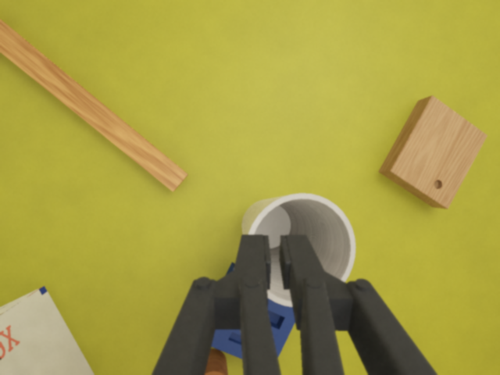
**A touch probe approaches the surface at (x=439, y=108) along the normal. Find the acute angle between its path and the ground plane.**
90°

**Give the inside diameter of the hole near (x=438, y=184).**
0.3 inches

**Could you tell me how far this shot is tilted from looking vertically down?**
9°

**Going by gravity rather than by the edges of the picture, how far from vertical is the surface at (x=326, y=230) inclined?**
6°

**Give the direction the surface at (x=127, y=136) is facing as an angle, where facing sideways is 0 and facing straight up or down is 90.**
90°

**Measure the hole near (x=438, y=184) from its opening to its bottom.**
0.2 inches

